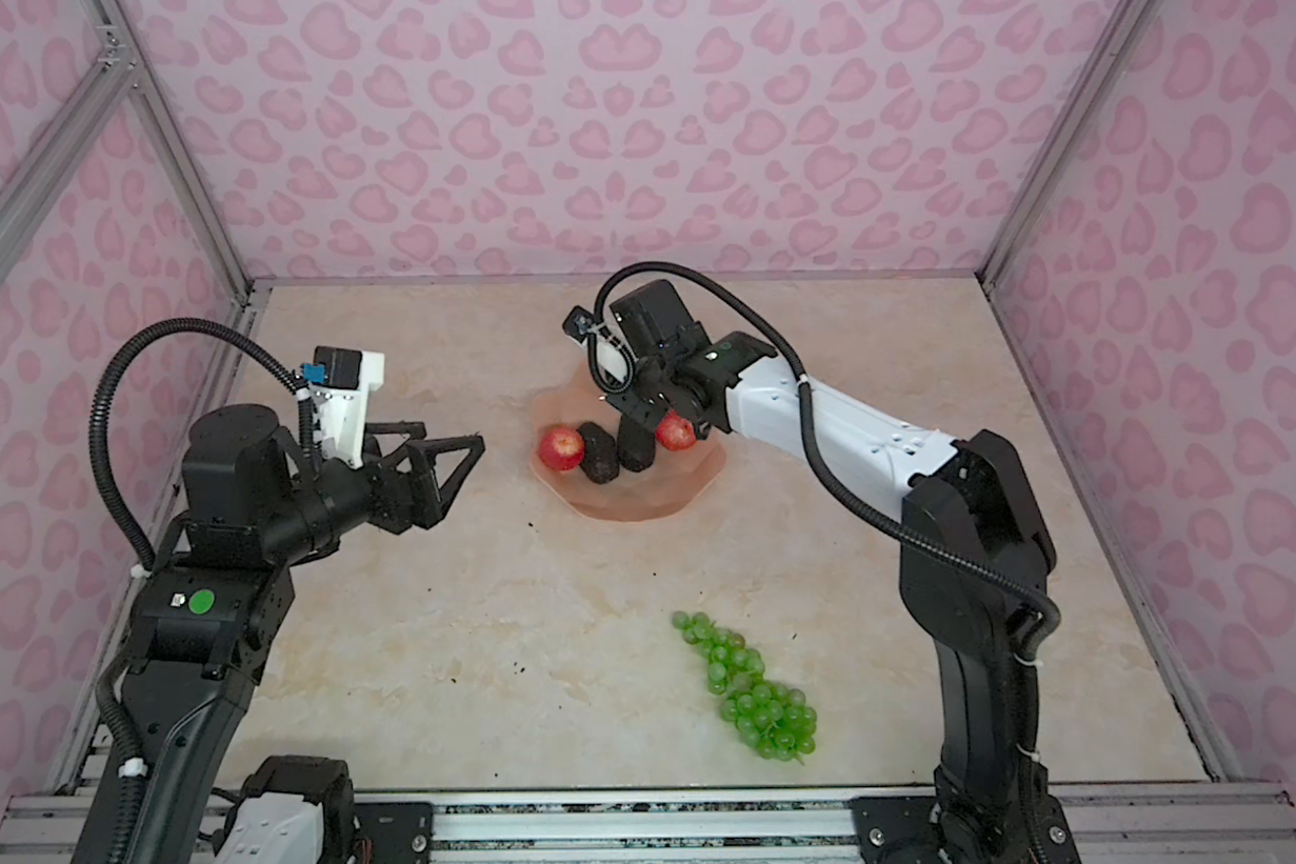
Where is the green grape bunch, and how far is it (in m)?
(777, 720), 0.786 m
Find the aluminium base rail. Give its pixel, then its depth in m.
(1272, 860), 0.737 m
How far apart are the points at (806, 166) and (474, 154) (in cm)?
47.2
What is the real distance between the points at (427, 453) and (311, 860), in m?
0.341
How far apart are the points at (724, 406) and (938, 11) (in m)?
0.621
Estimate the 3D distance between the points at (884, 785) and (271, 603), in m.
0.635
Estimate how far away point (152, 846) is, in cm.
41.8
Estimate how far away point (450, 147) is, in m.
1.088
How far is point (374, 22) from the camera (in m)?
0.954
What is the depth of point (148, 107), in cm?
99.9
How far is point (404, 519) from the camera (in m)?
0.608
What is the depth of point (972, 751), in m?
0.624
